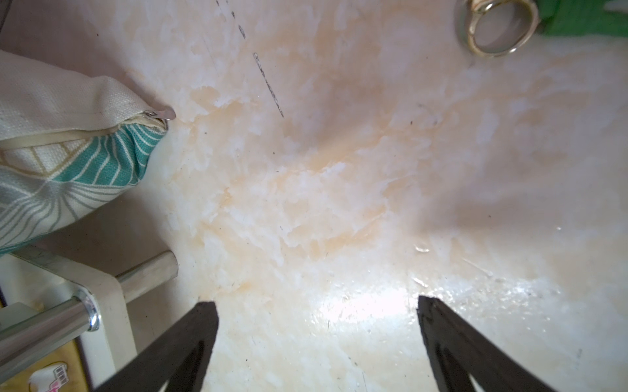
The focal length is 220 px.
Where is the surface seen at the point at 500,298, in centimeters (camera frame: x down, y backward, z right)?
(5.3, -11.8, 9.9)

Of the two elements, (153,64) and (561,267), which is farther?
(153,64)

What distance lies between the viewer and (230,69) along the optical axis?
15.3 cm

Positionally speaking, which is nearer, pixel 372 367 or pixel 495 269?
pixel 495 269

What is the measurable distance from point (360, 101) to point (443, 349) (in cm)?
11.4

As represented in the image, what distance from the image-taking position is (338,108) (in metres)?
0.13

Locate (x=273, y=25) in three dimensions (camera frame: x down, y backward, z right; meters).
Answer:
(-0.096, -0.136, -0.026)

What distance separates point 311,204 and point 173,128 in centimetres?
13.6

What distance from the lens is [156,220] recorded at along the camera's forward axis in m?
0.22

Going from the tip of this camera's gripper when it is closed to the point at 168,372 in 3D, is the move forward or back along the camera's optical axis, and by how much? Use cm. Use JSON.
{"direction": "back", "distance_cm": 2.6}

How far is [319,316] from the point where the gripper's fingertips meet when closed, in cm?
7.9

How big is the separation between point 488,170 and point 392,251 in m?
0.06

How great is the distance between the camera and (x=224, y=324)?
212 millimetres

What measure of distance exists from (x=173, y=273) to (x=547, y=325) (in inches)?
11.07

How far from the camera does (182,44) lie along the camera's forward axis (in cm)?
16.5

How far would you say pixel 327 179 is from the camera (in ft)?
0.47

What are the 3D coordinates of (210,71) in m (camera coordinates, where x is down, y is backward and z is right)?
(-0.082, -0.160, -0.077)

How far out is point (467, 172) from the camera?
0.368 feet

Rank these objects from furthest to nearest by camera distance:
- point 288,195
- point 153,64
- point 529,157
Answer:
point 153,64 → point 288,195 → point 529,157

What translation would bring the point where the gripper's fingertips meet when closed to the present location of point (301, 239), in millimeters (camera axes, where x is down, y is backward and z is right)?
(-19, -63, -11)

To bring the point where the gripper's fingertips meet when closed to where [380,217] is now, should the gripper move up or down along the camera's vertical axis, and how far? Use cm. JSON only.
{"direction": "up", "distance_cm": 3.7}

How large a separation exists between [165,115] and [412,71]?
185 millimetres

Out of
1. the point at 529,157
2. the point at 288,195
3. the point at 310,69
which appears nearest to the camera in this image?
the point at 529,157

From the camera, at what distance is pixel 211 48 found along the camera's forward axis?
0.16 metres

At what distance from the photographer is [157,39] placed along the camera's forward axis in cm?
17.3

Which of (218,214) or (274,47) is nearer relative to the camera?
(274,47)

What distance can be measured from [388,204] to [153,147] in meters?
0.20
